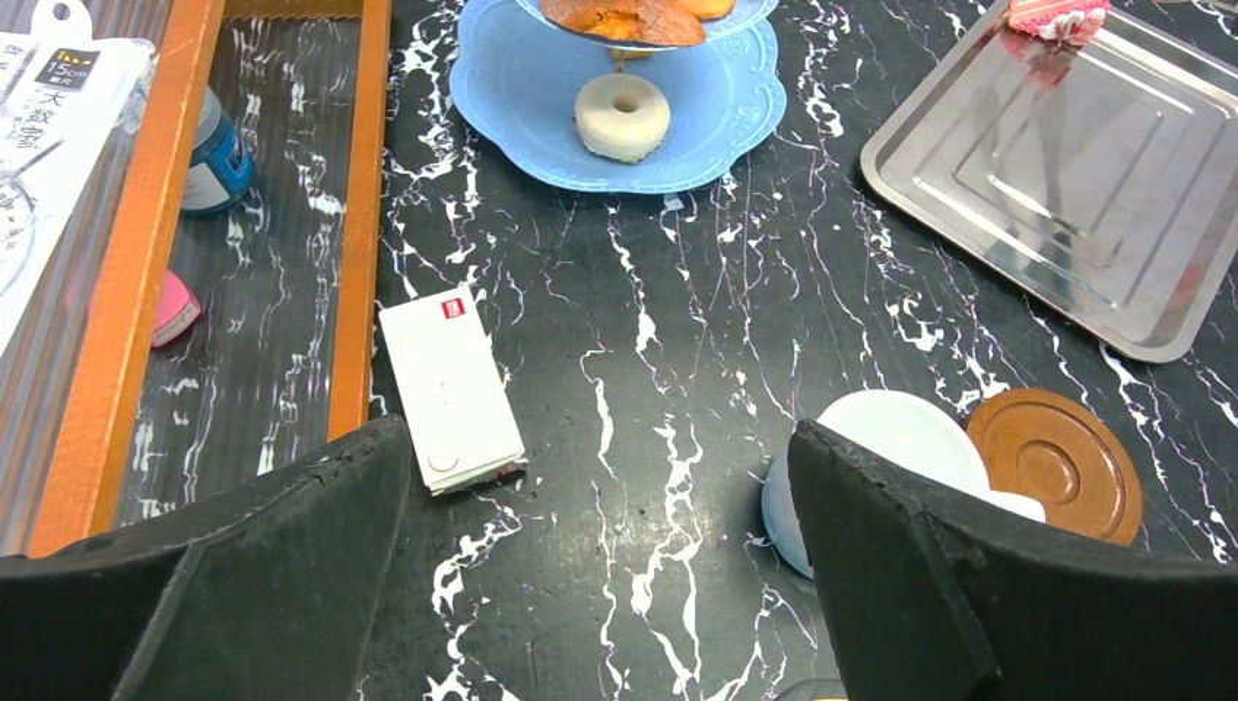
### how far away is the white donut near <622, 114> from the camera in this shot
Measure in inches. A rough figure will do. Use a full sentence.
Relative to the camera, the white donut near <622, 114> sits at a depth of 18 inches.

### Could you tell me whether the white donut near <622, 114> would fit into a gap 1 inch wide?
No

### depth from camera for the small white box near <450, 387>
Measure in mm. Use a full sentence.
From where the picture was taken, the small white box near <450, 387> is about 352 millimetres away.

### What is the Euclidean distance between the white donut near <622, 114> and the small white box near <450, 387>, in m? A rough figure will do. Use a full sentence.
The distance separating the white donut near <622, 114> and the small white box near <450, 387> is roughly 0.23 metres.

